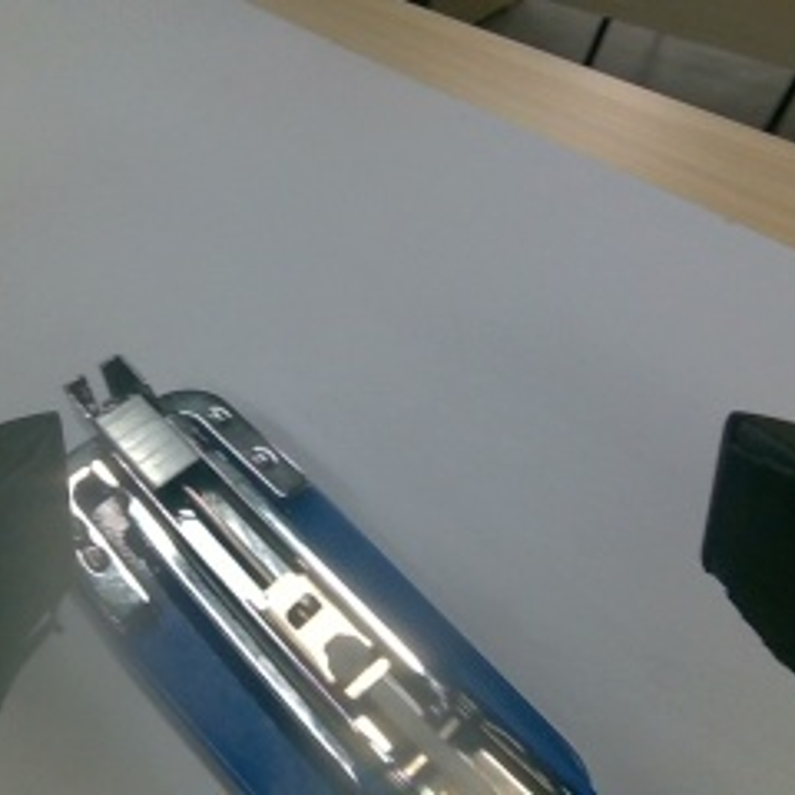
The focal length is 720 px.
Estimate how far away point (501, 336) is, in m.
0.215
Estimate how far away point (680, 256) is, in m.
0.233
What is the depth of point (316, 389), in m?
0.206
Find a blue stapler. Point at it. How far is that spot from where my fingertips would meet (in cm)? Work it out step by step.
Where the fingertips would meet: at (380, 438), depth ≈ 11.2 cm
Blue stapler: at (332, 693), depth ≈ 12.2 cm
Forward = object depth - fingertip depth = 12.2 - 11.2 = 1.0 cm
Right of the fingertips ≈ -0.7 cm
Down from the fingertips ≈ 4.4 cm
Total distance = sqrt(forward^2 + right^2 + down^2) = sqrt(1.0^2 + (-0.7)^2 + 4.4^2) = 4.6 cm
